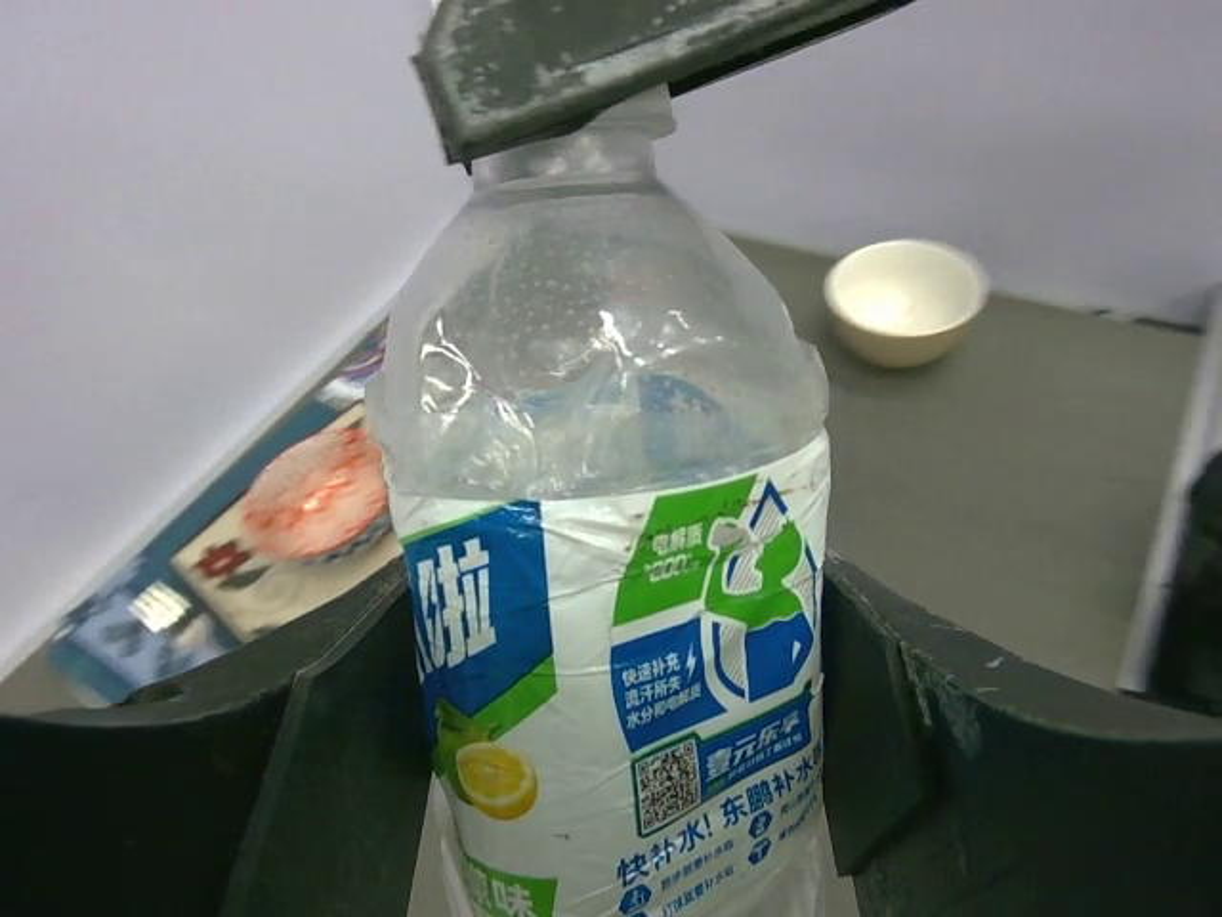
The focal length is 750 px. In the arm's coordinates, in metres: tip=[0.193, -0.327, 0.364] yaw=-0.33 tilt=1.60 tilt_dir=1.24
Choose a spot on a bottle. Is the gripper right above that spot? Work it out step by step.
Bottle: pixel (611, 574)
Going straight down, the gripper lands at: (625, 555)
Gap right in the picture ≈ 0.006 m
Gap up in the picture ≈ -0.034 m
Picture right, in the arm's axes = (cos(yaw), sin(yaw)) = (cos(-0.33), sin(-0.33)) = (0.946, -0.324)
Picture up, in the arm's axes = (-sin(yaw), cos(yaw)) = (0.324, 0.946)
Move = gap right * picture right + gap up * picture up = 0.006 * (0.946, -0.324) + (-0.034) * (0.324, 0.946) = (-0.005, -0.034) m
Goal = tip + move = (0.193, -0.327) + (-0.005, -0.034) = (0.188, -0.361) m
Distance to move = sqrt((-0.005)^2 + (-0.034)^2) = 0.034 m
Lined up (within 0.02 m)? 0.034 >= 0.02, so no
